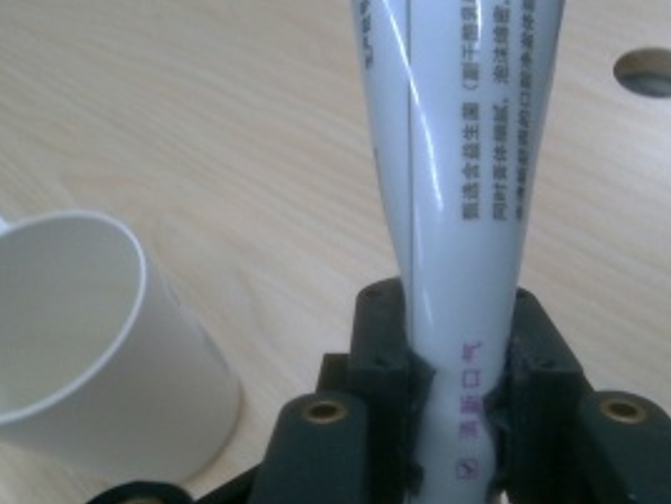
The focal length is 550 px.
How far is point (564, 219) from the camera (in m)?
0.28
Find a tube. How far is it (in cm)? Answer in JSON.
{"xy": [466, 109], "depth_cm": 7.1}
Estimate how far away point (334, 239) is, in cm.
29.4
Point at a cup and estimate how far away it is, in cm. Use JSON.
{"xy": [63, 359], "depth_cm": 22.8}
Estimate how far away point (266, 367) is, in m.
0.26
